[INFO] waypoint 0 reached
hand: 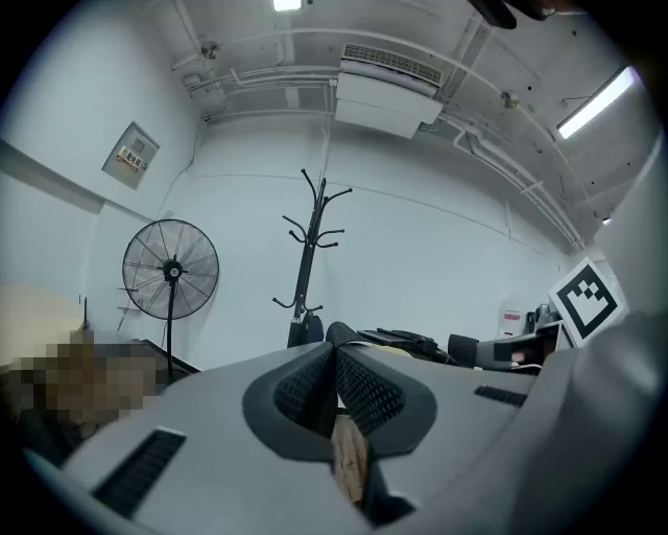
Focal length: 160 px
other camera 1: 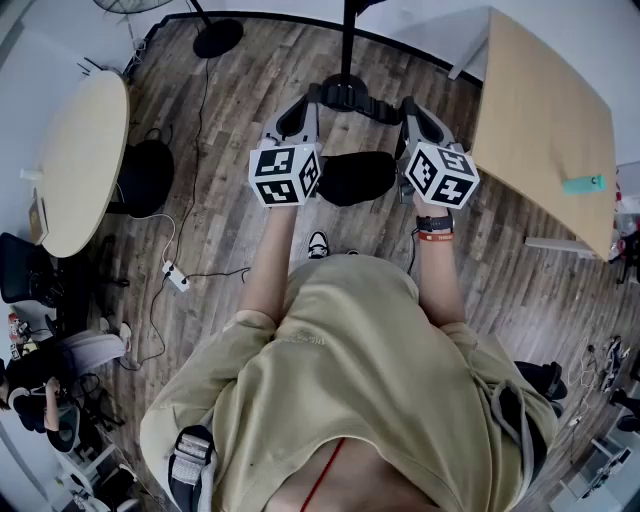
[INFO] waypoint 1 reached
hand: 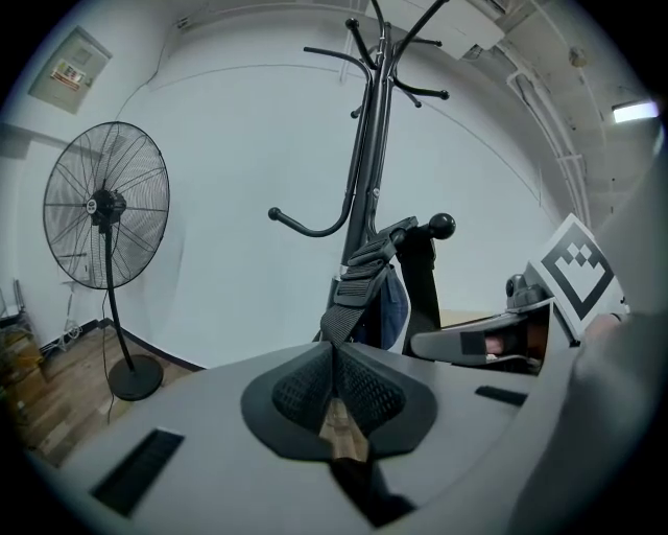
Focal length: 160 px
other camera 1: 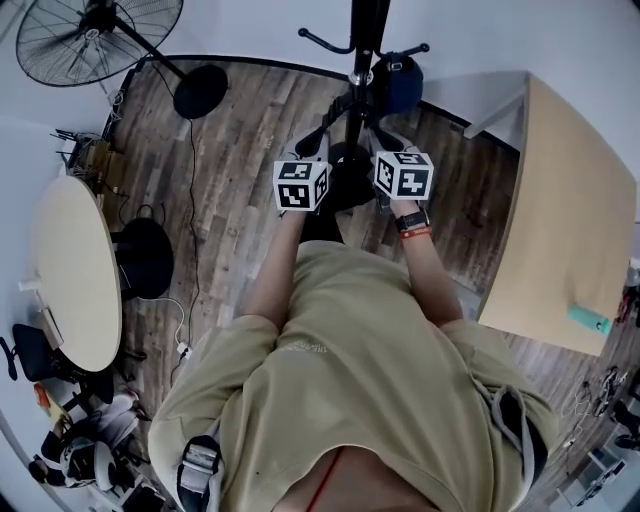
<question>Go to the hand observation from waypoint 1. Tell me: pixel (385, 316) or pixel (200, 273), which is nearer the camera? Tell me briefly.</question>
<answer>Pixel (385, 316).</answer>
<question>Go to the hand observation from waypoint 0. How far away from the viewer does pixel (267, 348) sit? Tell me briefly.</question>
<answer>About 1.25 m.</answer>
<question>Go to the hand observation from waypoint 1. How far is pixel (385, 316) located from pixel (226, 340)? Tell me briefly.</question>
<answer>Somewhere around 0.99 m.</answer>
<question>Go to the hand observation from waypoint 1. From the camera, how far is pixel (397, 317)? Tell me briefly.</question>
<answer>The camera is 0.26 m from pixel (397, 317).</answer>
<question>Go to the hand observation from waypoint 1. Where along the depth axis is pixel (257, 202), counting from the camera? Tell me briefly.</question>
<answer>Looks like 0.72 m.</answer>
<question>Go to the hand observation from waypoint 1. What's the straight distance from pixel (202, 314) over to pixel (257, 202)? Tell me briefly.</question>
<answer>Somewhere around 0.72 m.</answer>
